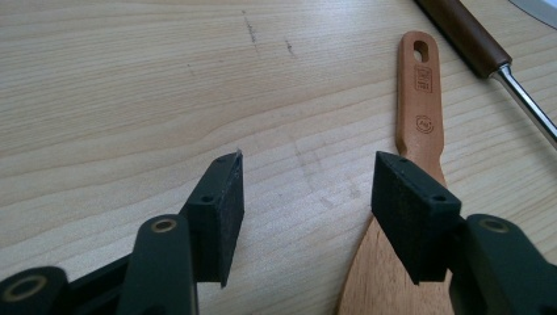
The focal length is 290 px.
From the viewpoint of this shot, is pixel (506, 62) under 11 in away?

yes

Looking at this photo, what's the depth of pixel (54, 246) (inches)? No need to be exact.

5 in

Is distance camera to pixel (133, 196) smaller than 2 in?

no

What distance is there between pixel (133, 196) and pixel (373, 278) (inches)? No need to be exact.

5 in

